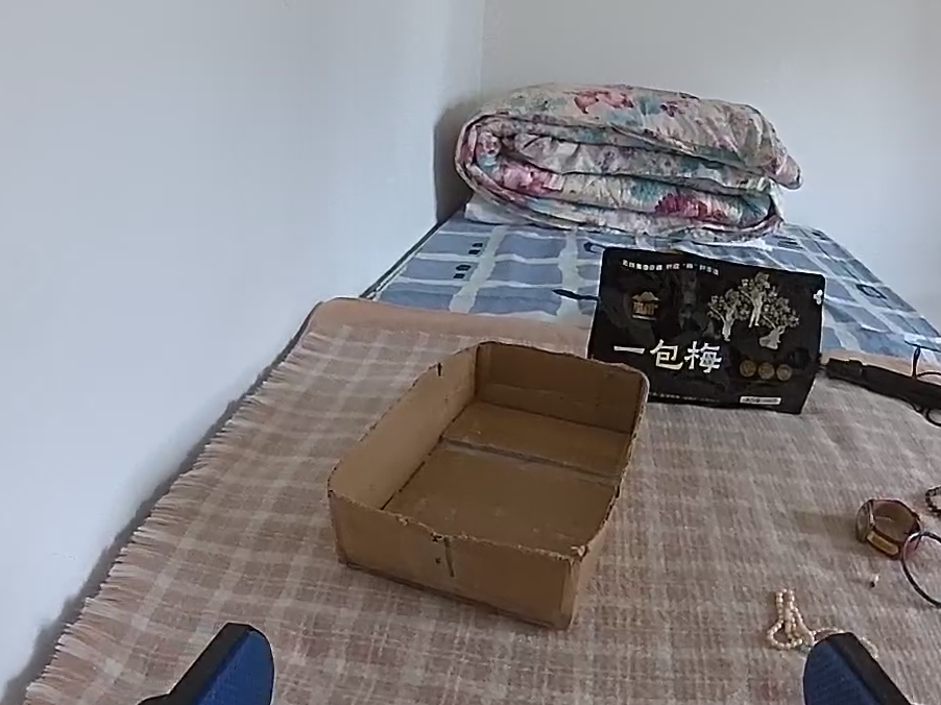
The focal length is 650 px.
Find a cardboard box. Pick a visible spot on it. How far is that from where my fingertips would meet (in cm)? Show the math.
Where the fingertips would meet: pixel (529, 618), depth ≈ 13.1 cm
Cardboard box: pixel (485, 486), depth ≈ 49.2 cm
Forward = object depth - fingertip depth = 49.2 - 13.1 = 36.1 cm
Right of the fingertips ≈ -3.4 cm
Down from the fingertips ≈ -0.7 cm
Straight-line distance = √(forward² + right² + down²) = √(36.1² + (-3.4)² + (-0.7)²) = 36.3 cm
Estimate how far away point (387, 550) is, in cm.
38.1
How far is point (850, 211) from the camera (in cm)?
166.9
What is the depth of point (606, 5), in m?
1.444
